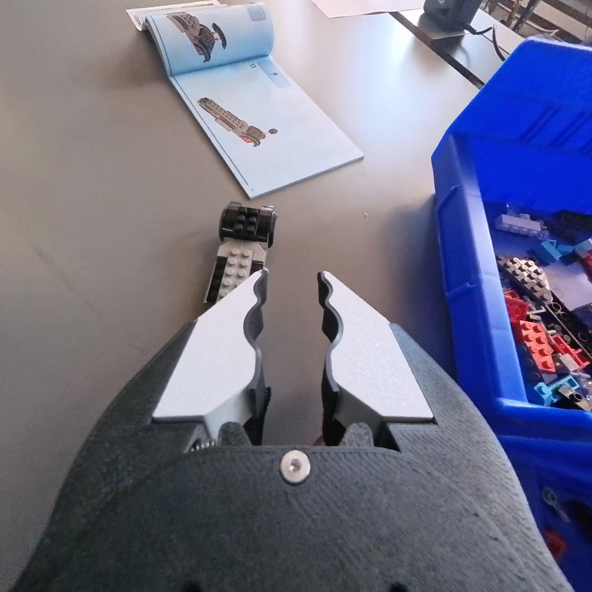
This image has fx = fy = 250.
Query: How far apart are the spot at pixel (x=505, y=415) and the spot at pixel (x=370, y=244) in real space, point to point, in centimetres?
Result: Estimated: 13.9 centimetres.
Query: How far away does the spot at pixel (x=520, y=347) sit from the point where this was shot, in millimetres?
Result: Looks like 158 millimetres.
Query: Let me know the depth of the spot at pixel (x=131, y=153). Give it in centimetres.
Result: The camera is 22.4 centimetres from the spot at pixel (x=131, y=153).
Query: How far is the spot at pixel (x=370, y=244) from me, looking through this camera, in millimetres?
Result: The spot at pixel (x=370, y=244) sits about 205 millimetres away.
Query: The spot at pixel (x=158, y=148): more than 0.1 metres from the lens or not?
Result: yes
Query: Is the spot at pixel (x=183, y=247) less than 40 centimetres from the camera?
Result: yes
